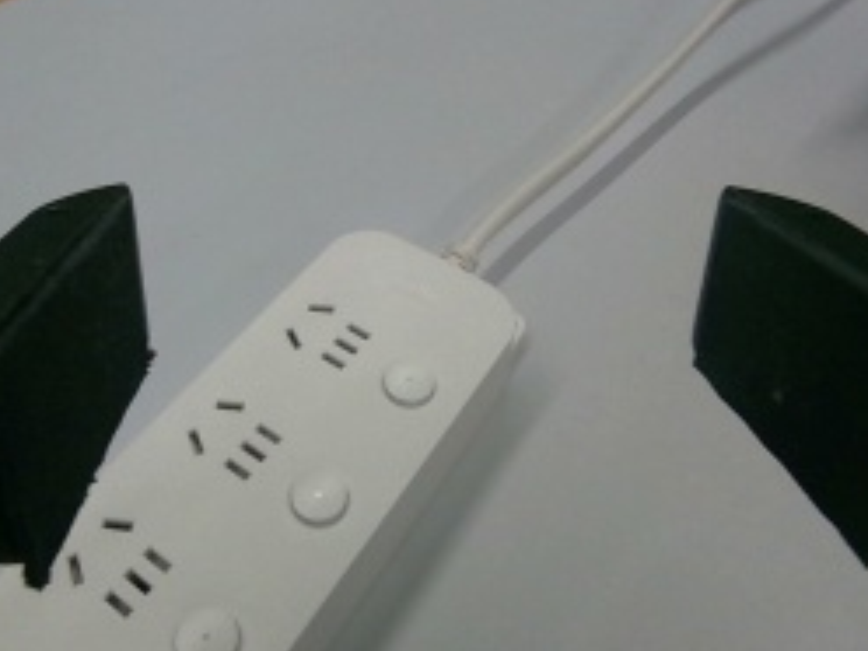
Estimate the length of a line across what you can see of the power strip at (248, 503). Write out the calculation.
Real span ≈ 7.2 cm
Edge pixels: (158, 417), (353, 603)
Apparent span = sqrt((353 - 158)^2 + (603 - 417)^2) = 269 px
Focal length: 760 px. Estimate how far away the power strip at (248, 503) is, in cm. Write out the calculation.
Distance = focal length * real span / apparent span = 760 * 7.2 / 269 = 20.3 cm
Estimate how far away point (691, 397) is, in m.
0.252
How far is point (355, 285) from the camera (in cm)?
24.4
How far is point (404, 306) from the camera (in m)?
0.238
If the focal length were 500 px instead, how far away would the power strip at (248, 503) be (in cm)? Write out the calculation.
Distance = focal length * real span / apparent span = 500 * 7.2 / 269 = 13.4 cm
